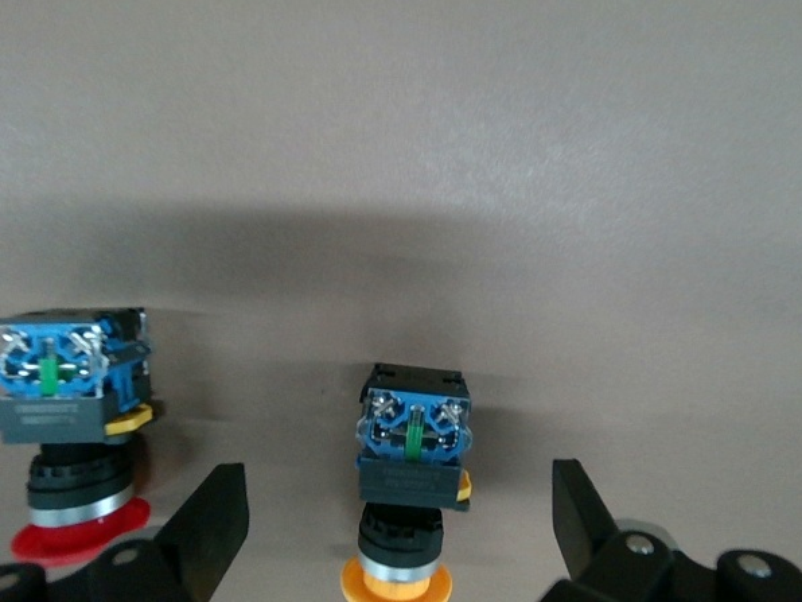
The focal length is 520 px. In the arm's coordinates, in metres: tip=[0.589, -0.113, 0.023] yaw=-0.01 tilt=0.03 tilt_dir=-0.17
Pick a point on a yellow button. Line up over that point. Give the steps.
Yellow button: at (411, 480)
Where the gripper would land: (400, 456)
Gap right in the image ≈ 0.004 m
Gap up in the image ≈ -0.008 m
Image right, in the arm's axes = (cos(yaw), sin(yaw)) = (cos(-0.01), sin(-0.01)) = (1.000, -0.010)
Image up, in the arm's axes = (-sin(yaw), cos(yaw)) = (0.010, 1.000)
Move = gap right × image right + gap up × image up = 0.004 × (1.000, -0.010) + (-0.008) × (0.010, 1.000) = (0.004, -0.008) m
Target = tip + move = (0.589, -0.113) + (0.004, -0.008) = (0.593, -0.121) m
Length of the move = √(0.004² + (-0.008)²) = 0.009 m
Already lined up (within 0.02 m)? 0.009 < 0.02, so yes
